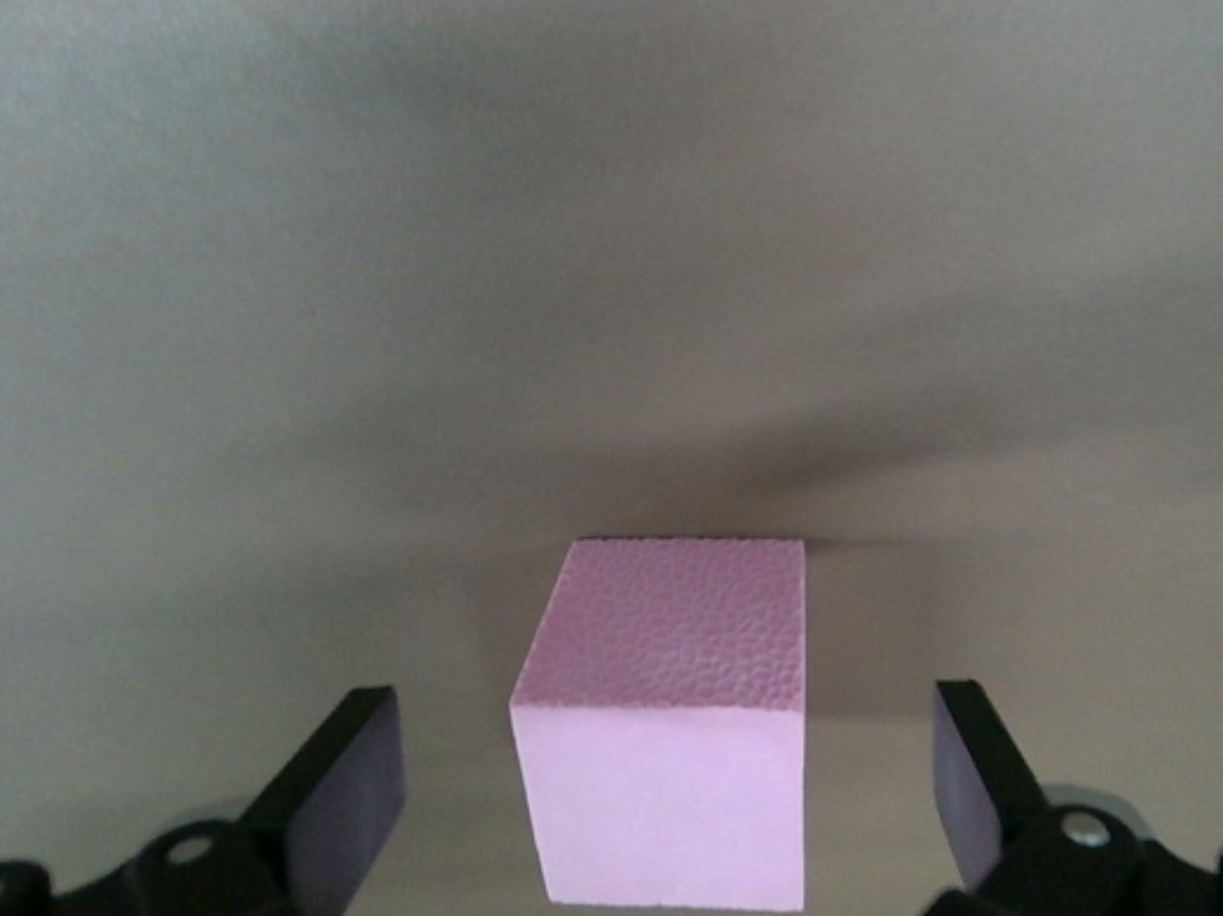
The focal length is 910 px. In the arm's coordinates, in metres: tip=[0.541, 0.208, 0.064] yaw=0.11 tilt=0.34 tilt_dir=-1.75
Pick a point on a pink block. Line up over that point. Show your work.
Pink block: pixel (659, 701)
Going straight down, the gripper lands at: (711, 486)
Gap right in the image ≈ -0.005 m
Gap up in the image ≈ -0.014 m
Image right, in the arm's axes = (cos(yaw), sin(yaw)) = (cos(0.11), sin(0.11)) = (0.994, 0.110)
Image up, in the arm's axes = (-sin(yaw), cos(yaw)) = (-0.110, 0.994)
Move = gap right × image right + gap up × image up = -0.005 × (0.994, 0.110) + (-0.014) × (-0.110, 0.994) = (-0.003, -0.014) m
Target = tip + move = (0.541, 0.208) + (-0.003, -0.014) = (0.538, 0.194) m
Distance to move = √((-0.003)² + (-0.014)²) = 0.014 m
Lined up already (within 0.02 m)? 0.014 < 0.02, so yes
